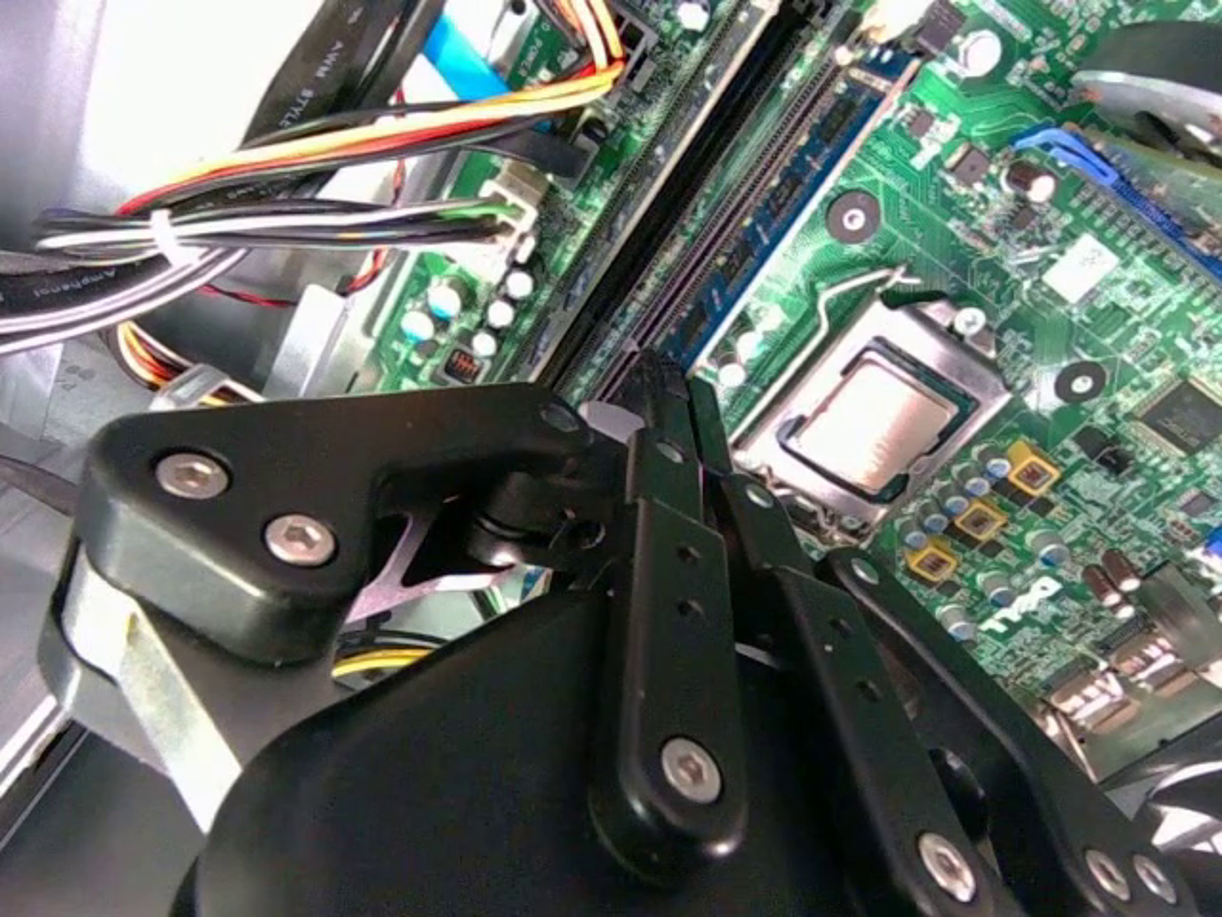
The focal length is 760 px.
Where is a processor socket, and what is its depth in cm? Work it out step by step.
Location: (854, 434)
Endpoints: (795, 489), (953, 337)
Size in pixels = sqrt((953 - 795)**2 + (489 - 337)**2) = 219 px
Actual size ~ 5.5 cm
Depth = focal length * actual size / size in pixels = 760 * 5.5 / 219 = 19.1 cm
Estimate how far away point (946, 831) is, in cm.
7.1
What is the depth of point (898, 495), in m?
0.204
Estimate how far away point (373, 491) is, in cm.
8.6
